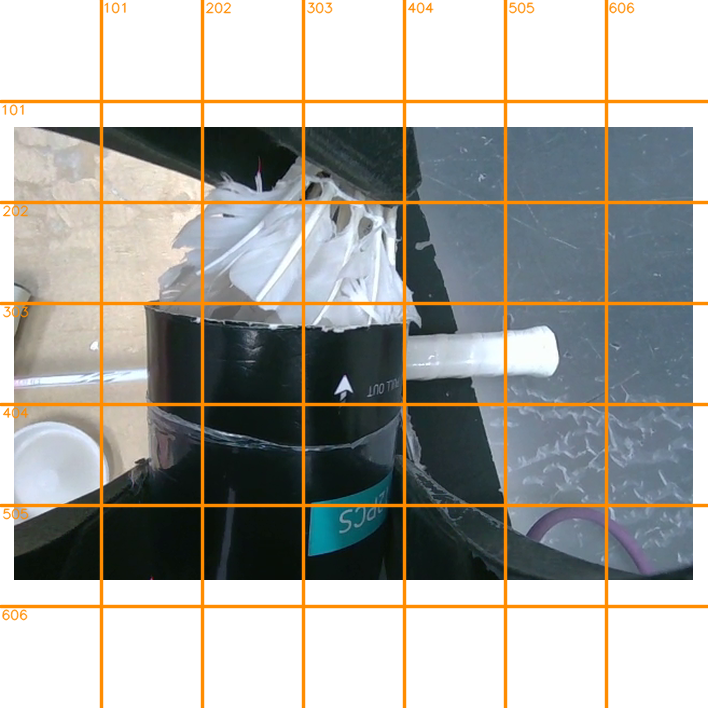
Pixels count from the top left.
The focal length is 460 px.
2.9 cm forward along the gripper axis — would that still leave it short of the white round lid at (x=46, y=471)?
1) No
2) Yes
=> 2
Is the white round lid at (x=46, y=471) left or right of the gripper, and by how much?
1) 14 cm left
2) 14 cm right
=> 1
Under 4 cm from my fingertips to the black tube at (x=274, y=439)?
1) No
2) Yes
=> 1
